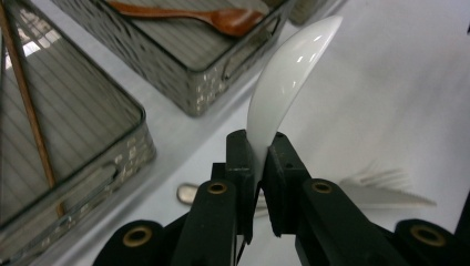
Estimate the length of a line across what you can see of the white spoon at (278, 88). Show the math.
Actual span ~ 1.4 cm
Edge pixels: (258, 78), (294, 96)
Span in the image = sqrt((294 - 258)**2 + (96 - 78)**2) = 40 px
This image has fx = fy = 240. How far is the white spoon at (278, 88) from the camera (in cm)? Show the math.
Depth = focal length * actual span / span in the image = 240 * 1.4 / 40 = 8.4 cm
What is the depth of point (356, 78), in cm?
28.9
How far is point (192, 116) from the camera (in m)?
0.24
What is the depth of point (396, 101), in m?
0.29
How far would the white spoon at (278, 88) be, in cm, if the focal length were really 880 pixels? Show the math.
Depth = focal length * actual span / span in the image = 880 * 1.4 / 40 = 30.8 cm
